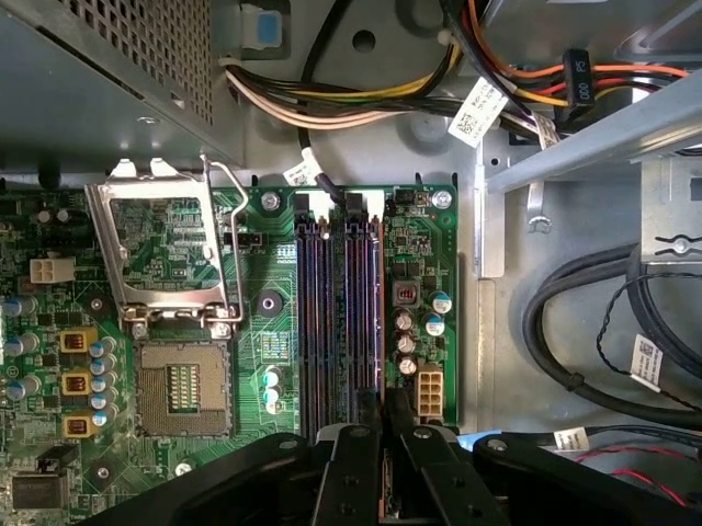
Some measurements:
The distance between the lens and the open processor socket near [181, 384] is 18.8 cm.
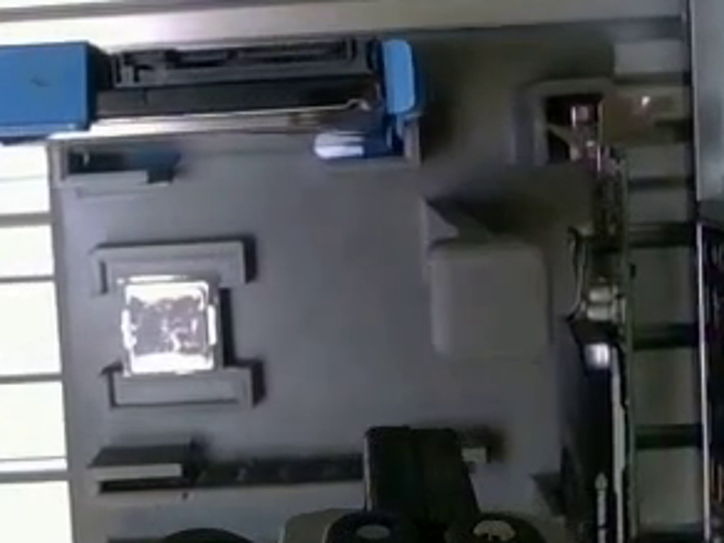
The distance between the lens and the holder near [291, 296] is 37.4 cm.
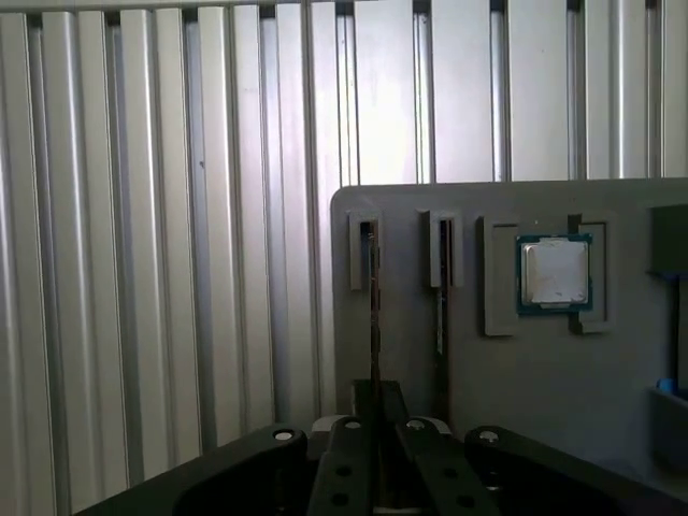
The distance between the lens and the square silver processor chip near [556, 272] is 20.0 cm.
